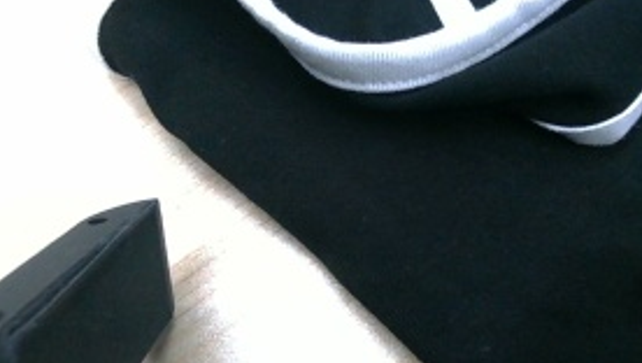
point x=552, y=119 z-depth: 9.1 cm.
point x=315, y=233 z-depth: 9.3 cm.
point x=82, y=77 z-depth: 13.0 cm.
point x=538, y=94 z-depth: 8.6 cm.
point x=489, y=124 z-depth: 9.7 cm.
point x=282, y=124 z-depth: 10.2 cm.
